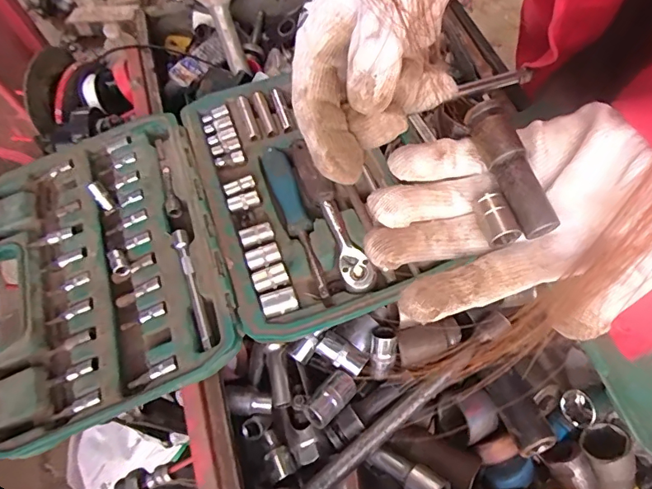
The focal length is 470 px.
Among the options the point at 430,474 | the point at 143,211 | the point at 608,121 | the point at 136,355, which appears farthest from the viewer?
the point at 143,211

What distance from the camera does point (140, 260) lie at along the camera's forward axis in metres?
0.380

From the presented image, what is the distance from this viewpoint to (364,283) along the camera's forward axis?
1.133ft

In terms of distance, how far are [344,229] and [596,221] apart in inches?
7.84

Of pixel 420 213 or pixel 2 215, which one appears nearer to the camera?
pixel 420 213

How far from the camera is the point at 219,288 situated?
1.147ft

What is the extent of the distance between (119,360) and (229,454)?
10.3 cm

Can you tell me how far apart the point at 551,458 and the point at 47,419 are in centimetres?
35.5

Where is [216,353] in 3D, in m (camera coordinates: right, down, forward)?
(-0.075, 0.075, 0.333)

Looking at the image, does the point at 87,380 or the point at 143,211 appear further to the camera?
the point at 143,211

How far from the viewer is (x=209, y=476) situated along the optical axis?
1.103 ft

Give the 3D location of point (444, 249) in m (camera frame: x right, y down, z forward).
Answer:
(0.062, 0.003, 0.237)

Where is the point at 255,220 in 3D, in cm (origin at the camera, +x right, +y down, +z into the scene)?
(-5.7, -2.0, 39.3)

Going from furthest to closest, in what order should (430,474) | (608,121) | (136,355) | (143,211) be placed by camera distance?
(143,211) → (136,355) → (430,474) → (608,121)

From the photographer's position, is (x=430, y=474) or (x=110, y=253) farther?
(x=110, y=253)

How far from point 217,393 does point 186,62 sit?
0.379 meters

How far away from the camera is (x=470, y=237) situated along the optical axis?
0.239 m

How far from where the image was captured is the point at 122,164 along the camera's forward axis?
42.9 centimetres

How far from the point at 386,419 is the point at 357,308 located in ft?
0.287

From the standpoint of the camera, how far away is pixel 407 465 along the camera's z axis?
0.323 meters

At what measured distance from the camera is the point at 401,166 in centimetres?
23.9

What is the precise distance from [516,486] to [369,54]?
305 millimetres

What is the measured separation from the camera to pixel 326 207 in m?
0.382
